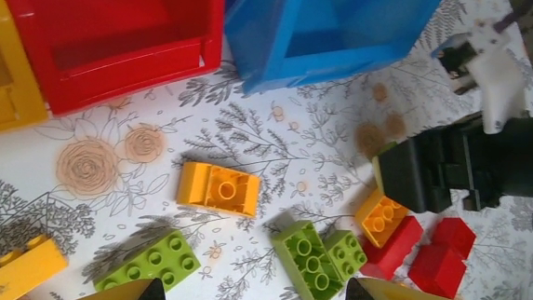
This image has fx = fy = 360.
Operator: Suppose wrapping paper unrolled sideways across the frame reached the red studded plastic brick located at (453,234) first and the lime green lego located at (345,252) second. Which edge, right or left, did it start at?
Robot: Right.
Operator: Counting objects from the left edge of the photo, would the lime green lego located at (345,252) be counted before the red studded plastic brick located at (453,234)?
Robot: Yes.
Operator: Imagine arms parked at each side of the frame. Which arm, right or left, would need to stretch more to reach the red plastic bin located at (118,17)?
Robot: Right.
